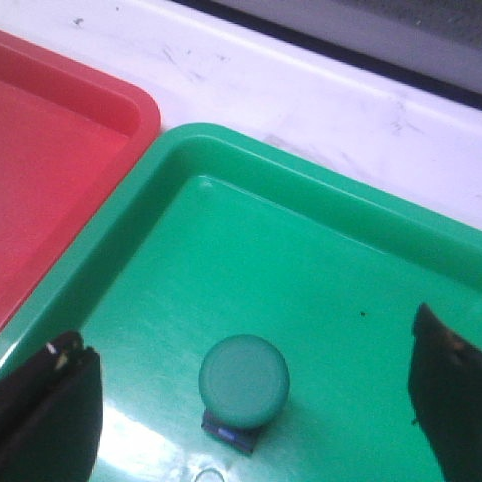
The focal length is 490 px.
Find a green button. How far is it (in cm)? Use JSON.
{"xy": [243, 377], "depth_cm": 20.6}
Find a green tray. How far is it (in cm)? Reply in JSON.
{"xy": [228, 236], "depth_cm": 32.4}
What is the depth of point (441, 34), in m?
0.352
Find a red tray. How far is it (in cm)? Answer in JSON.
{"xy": [34, 135], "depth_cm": 36.1}
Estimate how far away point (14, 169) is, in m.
0.345
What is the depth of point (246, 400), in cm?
20.2
